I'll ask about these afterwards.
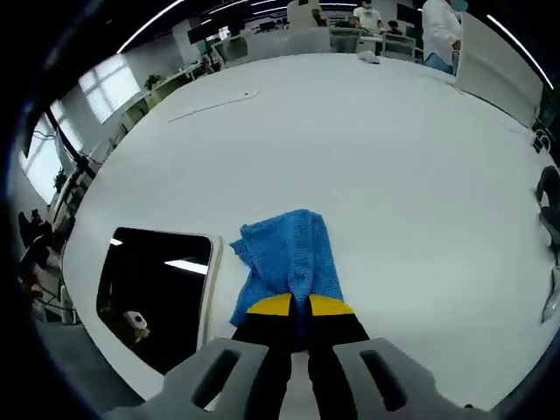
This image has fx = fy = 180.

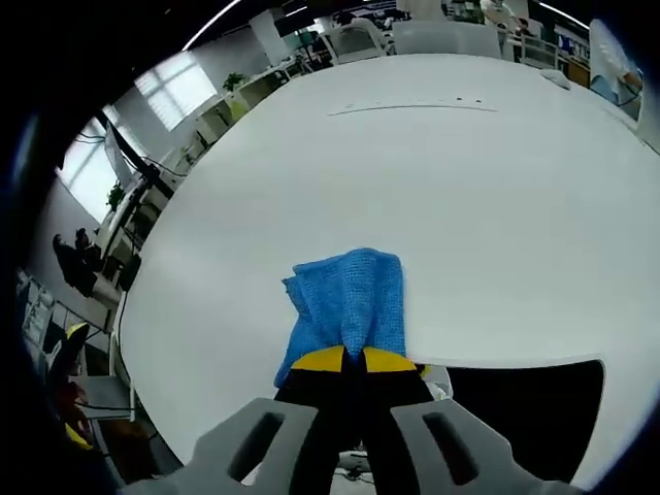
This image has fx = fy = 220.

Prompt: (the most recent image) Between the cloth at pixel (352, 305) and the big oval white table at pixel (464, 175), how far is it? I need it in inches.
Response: Straight-line distance, the big oval white table at pixel (464, 175) to the cloth at pixel (352, 305): 6.5 inches.

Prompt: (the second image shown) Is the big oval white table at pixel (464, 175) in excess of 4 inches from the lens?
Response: Yes

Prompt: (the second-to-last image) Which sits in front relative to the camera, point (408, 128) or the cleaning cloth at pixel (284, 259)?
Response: Of point (408, 128) and the cleaning cloth at pixel (284, 259), the lower depth value goes to the cleaning cloth at pixel (284, 259).

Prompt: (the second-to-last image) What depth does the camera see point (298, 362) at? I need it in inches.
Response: The camera sees point (298, 362) at a depth of 4.1 inches.

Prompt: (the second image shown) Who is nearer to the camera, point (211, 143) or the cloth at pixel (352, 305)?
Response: Comparing point (211, 143) and the cloth at pixel (352, 305), the smaller distance from the camera belongs to the cloth at pixel (352, 305).

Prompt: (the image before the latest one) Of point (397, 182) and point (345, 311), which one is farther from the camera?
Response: For point (345, 311) versus point (397, 182), the deeper object is point (397, 182).

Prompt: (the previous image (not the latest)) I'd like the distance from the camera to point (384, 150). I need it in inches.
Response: Seen from the camera, point (384, 150) lies at a depth of 8.1 inches.

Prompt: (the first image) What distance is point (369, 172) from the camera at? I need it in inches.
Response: Seen from the camera, point (369, 172) lies at a depth of 7.4 inches.

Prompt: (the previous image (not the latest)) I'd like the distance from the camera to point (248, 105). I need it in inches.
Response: The camera's distance to point (248, 105) comes out to 13.0 inches.

